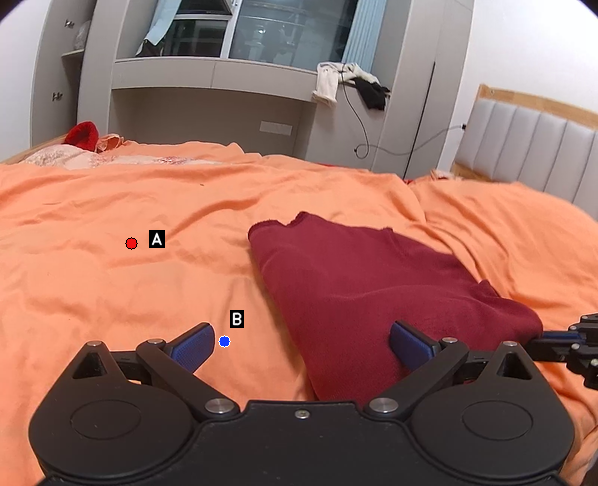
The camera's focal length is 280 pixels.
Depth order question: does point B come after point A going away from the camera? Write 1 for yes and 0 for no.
0
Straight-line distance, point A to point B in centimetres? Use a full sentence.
The estimated distance from point B to point A is 18.5 cm.
